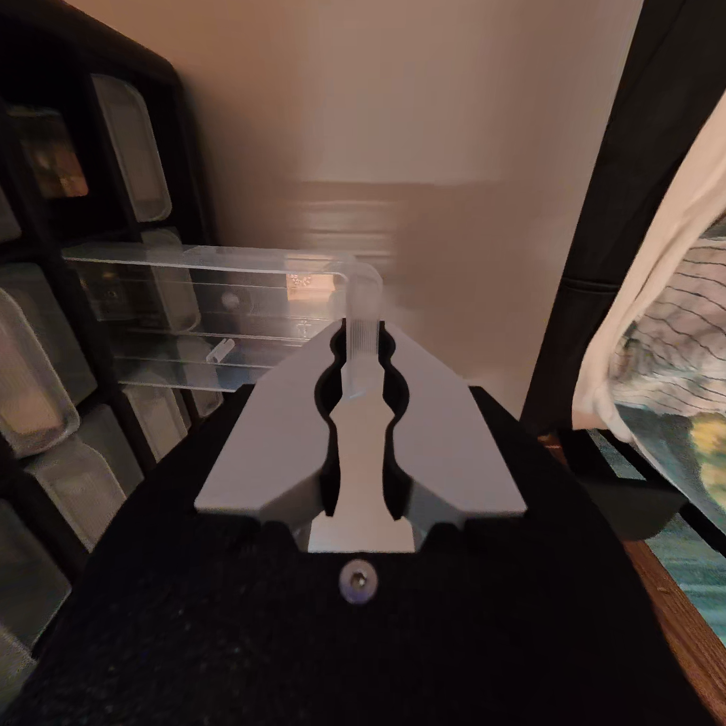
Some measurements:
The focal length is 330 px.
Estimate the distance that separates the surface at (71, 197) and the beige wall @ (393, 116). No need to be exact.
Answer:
6 inches.
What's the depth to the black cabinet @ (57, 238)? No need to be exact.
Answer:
4 inches.
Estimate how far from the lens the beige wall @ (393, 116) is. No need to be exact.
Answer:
7 inches.
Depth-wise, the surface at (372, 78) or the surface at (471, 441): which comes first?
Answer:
The surface at (471, 441).
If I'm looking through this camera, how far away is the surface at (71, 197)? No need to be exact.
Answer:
5 inches.
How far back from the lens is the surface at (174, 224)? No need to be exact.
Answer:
7 inches.
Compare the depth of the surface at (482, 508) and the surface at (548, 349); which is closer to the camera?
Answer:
The surface at (482, 508).
